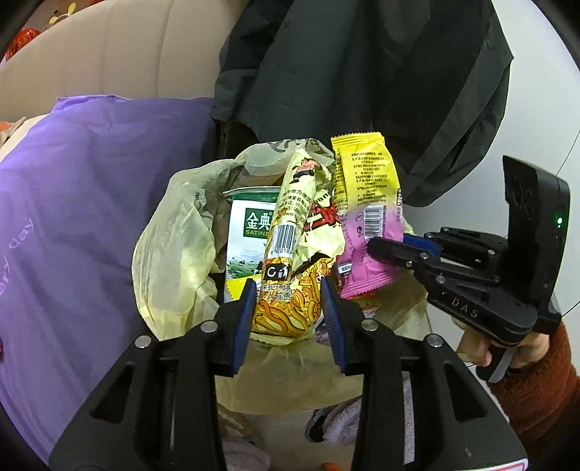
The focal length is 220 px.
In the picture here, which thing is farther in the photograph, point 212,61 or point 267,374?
point 212,61

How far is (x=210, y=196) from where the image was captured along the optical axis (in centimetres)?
17.3

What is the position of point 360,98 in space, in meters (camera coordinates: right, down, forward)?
(0.128, -0.234, 0.327)

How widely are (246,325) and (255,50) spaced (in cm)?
44.0

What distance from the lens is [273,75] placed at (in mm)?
318

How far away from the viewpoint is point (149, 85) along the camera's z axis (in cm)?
38.4

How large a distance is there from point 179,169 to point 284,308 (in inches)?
9.56

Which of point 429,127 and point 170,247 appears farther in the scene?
point 429,127

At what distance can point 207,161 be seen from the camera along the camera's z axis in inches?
12.99

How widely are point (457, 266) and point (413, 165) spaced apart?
0.28 meters

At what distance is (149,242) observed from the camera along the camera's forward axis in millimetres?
158

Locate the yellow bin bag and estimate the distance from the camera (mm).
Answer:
(170, 232), 136 mm

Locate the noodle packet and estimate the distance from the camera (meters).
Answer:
[290, 290], 0.107 meters

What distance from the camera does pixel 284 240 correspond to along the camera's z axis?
0.12m

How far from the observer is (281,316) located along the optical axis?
103mm

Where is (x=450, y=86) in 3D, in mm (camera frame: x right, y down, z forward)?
(260, -232, 223)

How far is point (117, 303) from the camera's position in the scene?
140 millimetres

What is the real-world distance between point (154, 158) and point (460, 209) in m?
0.93
